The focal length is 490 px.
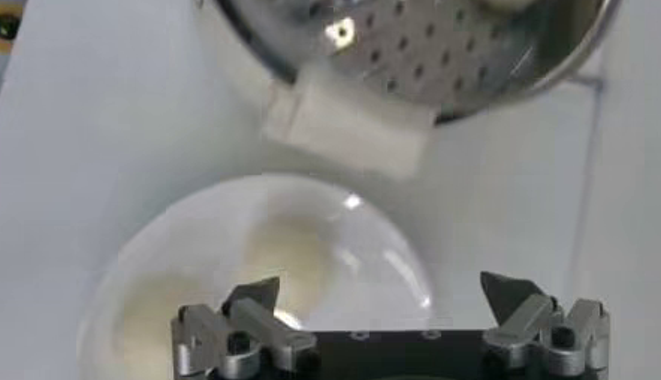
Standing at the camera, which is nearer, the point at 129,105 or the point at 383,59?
the point at 383,59

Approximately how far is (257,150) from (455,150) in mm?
208

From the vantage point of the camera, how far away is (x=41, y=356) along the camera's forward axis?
406 millimetres

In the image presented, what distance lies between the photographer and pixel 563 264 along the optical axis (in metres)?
0.55

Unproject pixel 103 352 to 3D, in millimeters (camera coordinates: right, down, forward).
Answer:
(-178, 128, 403)

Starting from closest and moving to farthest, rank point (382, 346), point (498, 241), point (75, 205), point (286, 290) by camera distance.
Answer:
1. point (382, 346)
2. point (75, 205)
3. point (286, 290)
4. point (498, 241)

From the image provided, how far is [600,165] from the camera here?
55.9cm

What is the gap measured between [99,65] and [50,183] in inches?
4.16

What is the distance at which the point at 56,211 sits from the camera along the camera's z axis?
41.2cm

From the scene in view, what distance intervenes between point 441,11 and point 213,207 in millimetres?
244

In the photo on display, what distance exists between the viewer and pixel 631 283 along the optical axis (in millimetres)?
490

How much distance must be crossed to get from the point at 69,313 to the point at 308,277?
0.20 meters

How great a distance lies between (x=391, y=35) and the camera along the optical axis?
34.0 cm

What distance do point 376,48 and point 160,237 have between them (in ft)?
0.76

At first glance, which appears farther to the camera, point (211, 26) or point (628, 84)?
point (628, 84)

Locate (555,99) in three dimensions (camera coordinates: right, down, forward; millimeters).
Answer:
(264, -106, 556)

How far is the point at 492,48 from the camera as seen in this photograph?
1.197ft

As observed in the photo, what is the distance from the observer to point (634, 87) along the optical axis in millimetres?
540

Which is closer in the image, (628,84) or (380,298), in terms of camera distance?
(380,298)

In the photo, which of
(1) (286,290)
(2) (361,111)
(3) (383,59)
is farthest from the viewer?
(1) (286,290)

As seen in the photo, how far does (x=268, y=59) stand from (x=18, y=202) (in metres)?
0.26

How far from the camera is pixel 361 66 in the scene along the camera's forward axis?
0.33 meters

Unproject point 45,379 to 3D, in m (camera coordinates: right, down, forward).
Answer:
(-0.224, 0.149, 0.406)
